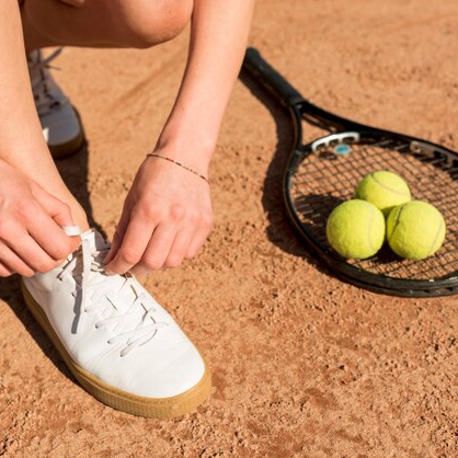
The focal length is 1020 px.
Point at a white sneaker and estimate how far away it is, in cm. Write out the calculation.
Pixel: (117, 335)
Edge pixels: (49, 272), (190, 410)
Span in pixels = √((190 - 49)² + (410 - 272)²) = 197 px
Actual span ≈ 21.2 cm
Distance = focal length × actual span / span in pixels = 1020 × 21.2 / 197 = 109.8 cm
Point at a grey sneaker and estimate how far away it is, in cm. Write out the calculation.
Pixel: (54, 107)
Edge pixels: (35, 50), (70, 155)
Span in pixels = √((70 - 35)² + (155 - 50)²) = 111 px
Actual span ≈ 15.3 cm
Distance = focal length × actual span / span in pixels = 1020 × 15.3 / 111 = 140.6 cm
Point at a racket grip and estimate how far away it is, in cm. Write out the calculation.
Pixel: (271, 78)
Edge pixels: (245, 54), (298, 103)
Span in pixels = √((298 - 245)² + (103 - 54)²) = 72 px
Actual span ≈ 11.1 cm
Distance = focal length × actual span / span in pixels = 1020 × 11.1 / 72 = 157.2 cm
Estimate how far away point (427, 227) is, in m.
1.216
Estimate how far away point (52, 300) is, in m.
1.119
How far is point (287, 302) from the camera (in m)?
1.220
